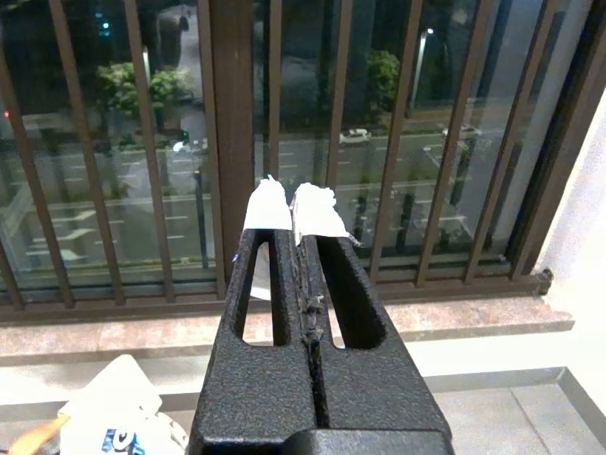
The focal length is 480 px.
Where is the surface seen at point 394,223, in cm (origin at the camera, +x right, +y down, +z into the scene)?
(21.6, -1.3, 118.5)

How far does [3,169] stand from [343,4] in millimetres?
760

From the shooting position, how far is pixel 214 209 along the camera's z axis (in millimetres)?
1055

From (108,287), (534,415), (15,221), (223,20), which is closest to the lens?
(223,20)

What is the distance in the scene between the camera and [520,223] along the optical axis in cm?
126.5

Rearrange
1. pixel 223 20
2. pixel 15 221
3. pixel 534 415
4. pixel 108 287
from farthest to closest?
pixel 534 415
pixel 108 287
pixel 15 221
pixel 223 20

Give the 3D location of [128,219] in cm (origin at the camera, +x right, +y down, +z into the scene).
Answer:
(-40.4, -2.0, 107.5)

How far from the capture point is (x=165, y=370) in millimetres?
1224

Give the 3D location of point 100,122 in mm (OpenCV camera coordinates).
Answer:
(-409, -213, 925)

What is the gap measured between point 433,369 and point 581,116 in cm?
72.0

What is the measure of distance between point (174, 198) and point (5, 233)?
404 millimetres

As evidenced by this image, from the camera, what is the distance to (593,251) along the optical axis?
1170mm

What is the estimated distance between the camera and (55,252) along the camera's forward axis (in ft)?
3.473

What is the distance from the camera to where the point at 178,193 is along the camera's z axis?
41.71 inches

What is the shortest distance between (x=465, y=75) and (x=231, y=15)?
0.469 m

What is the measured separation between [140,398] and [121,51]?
693 millimetres

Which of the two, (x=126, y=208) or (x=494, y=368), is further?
(x=494, y=368)

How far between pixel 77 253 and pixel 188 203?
11.85 inches

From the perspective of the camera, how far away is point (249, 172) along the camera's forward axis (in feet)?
3.363

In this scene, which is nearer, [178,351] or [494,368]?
[178,351]

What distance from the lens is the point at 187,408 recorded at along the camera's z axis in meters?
1.290

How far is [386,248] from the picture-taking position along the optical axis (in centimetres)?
122.9

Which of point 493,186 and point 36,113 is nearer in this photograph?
point 36,113
